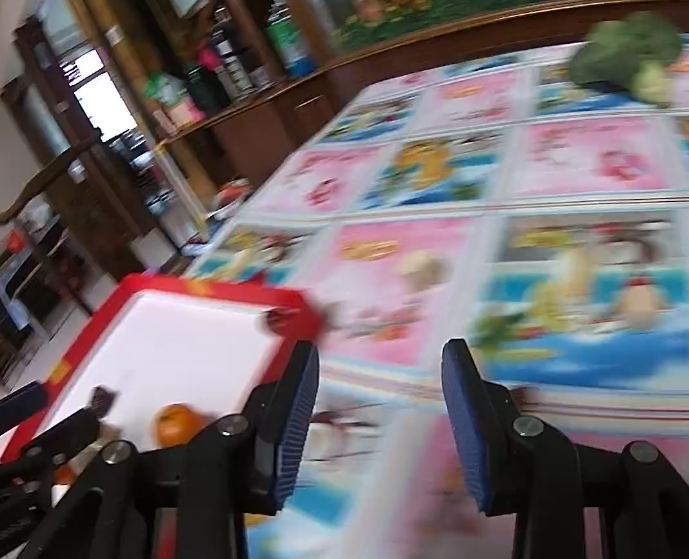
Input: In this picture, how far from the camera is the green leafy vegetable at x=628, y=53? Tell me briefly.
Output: That's 0.259 meters.
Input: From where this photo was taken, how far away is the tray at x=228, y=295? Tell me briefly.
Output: 0.300 meters.
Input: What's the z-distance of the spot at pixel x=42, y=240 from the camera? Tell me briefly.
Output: 2.831 meters, roughly.
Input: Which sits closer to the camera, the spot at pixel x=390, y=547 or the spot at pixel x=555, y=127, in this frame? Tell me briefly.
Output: The spot at pixel x=390, y=547 is the nearer one.
